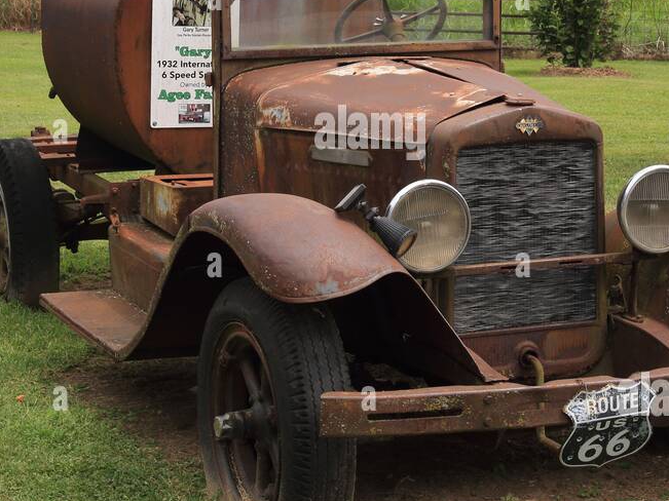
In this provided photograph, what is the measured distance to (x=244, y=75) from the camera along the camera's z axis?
5.71 m

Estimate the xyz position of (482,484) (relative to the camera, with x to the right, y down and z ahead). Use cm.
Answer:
(55, 86, 515)

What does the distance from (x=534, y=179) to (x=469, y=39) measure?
1265mm

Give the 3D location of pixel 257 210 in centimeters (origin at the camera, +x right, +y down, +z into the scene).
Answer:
(-26, -13, 466)

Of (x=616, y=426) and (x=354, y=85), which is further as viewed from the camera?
(x=354, y=85)

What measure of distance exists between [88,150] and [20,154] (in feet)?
1.25

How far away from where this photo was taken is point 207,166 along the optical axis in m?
6.92

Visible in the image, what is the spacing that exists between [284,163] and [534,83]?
14.8 metres

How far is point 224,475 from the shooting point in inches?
190

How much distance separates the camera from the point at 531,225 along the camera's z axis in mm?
4935

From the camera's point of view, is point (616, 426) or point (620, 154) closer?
point (616, 426)

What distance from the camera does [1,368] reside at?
259 inches

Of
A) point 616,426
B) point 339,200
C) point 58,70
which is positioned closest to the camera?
point 616,426

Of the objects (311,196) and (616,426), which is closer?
(616,426)

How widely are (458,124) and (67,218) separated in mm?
3565

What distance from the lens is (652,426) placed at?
4.58 m

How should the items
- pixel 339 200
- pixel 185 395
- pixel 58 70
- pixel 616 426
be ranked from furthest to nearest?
1. pixel 58 70
2. pixel 185 395
3. pixel 339 200
4. pixel 616 426

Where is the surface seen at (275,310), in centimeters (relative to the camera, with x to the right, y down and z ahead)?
(-19, 19, 448)

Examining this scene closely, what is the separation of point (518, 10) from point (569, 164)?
20739 millimetres

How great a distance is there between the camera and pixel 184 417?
5968 mm

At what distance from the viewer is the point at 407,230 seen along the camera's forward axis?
14.6 ft

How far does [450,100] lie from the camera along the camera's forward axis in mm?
4981

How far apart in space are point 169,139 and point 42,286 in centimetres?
130
